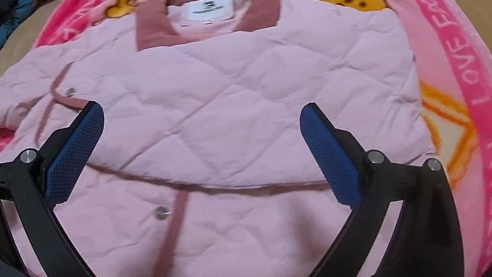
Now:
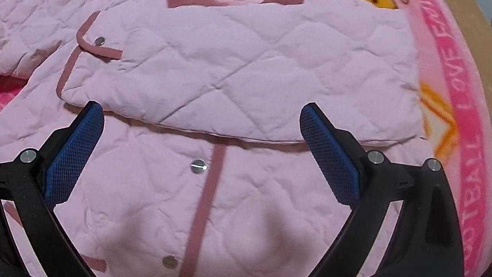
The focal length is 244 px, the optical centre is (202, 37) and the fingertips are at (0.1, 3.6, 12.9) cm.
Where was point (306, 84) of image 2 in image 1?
[272, 119]
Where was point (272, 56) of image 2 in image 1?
[232, 92]
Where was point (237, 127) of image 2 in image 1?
[194, 174]
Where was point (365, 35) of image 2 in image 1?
[344, 49]
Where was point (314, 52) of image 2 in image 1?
[281, 80]
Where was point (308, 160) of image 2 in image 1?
[277, 203]
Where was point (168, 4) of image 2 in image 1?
[137, 48]
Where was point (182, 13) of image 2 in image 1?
[145, 56]
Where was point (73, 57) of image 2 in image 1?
[48, 109]
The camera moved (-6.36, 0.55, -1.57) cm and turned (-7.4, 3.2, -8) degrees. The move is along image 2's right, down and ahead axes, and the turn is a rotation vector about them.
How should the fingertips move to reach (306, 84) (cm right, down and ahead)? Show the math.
Same point in image 1: (272, 119)
Lens distortion: too large to triangulate
Depth ≈ 22.5 cm
Right of the camera ≈ 10.5 cm
Down from the camera ≈ 4.7 cm
From the fingertips = (right, down, depth) - fingertips = (10.5, 4.7, 22.5) - (0.1, 3.6, 12.9) = (10.4, 1.1, 9.6) cm
Between the fingers? no
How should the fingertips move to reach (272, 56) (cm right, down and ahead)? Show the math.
Same point in image 1: (232, 92)
Lens distortion: small
Without the rotation = (232, 92) rotated by (7.4, -3.2, 8) degrees = (212, 62)
Parallax in x = 212 - 272 = -60 px
Pixels from centre = 212 - 202 = 10 px
Depth = (focal length * move right - pixels from centre * move ahead) / parallax = (244 * (-6.36) - 10 * (-1.57)) / (-60) = (-1551.84 - (-15.7)) / (-60) = -1536.14 / (-60) = 25.6 cm
Right of the camera ≈ 7.6 cm
Down from the camera ≈ 2.1 cm
From the fingertips = (right, down, depth) - fingertips = (7.6, 2.1, 25.6) - (0.1, 3.6, 12.9) = (7.5, -1.5, 12.7) cm
Between the fingers? no
